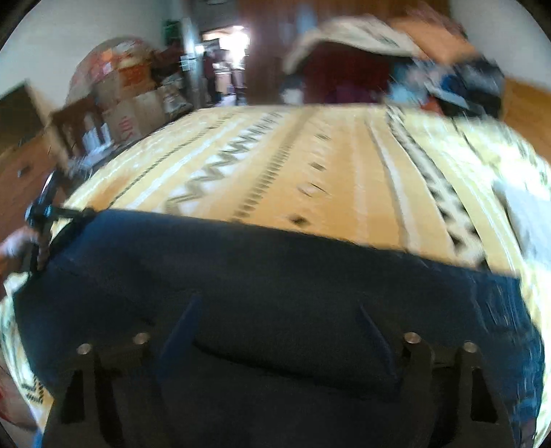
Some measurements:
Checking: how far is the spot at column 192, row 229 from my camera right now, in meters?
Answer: approximately 0.236 m
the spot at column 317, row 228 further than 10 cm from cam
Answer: yes
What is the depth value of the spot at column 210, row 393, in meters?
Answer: approximately 0.113 m
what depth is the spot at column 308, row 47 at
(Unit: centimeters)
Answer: approximately 110.2 cm
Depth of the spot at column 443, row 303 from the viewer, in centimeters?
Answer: approximately 15.1 cm
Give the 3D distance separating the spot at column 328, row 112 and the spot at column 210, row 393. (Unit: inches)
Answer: approximately 29.2 in
